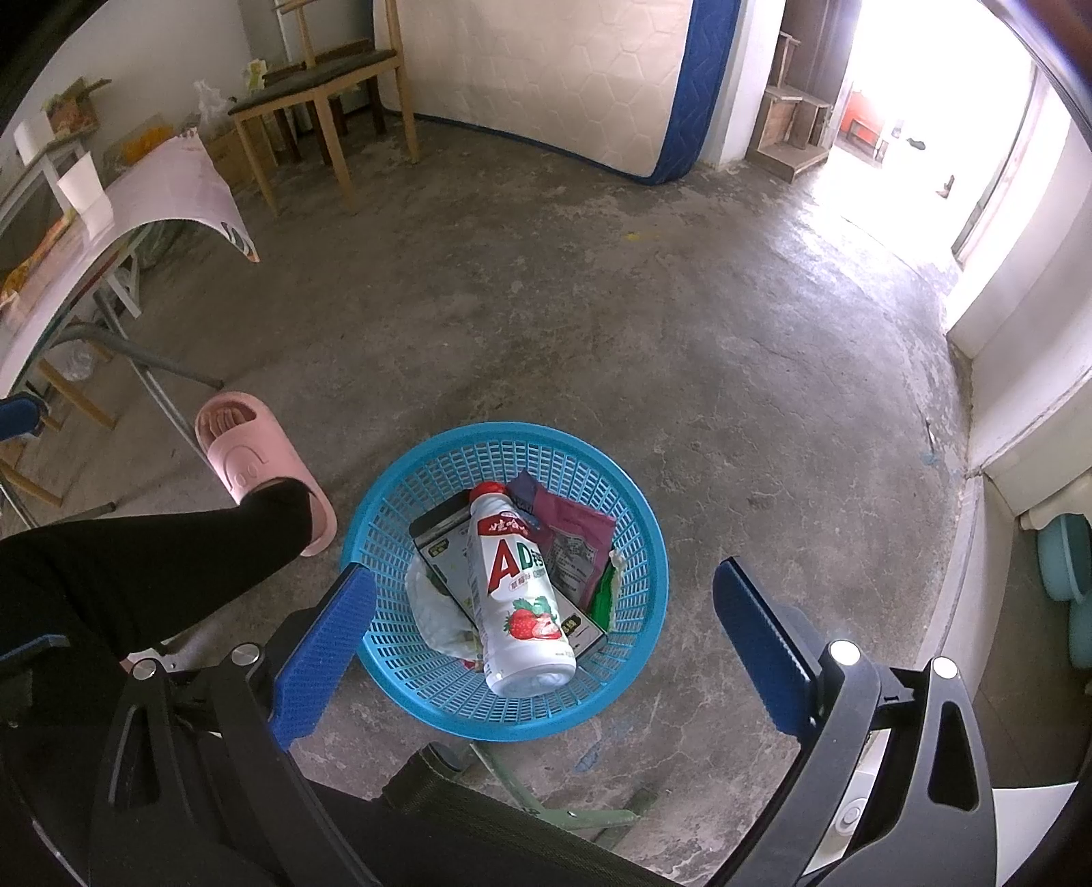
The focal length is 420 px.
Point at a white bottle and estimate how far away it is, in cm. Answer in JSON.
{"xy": [517, 593], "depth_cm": 29.4}
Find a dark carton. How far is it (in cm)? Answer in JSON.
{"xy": [441, 536], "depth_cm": 40.4}
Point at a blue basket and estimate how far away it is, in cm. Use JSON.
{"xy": [417, 690], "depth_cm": 27.3}
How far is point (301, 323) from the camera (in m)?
0.727
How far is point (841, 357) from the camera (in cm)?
68.3
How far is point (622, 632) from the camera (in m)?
0.322
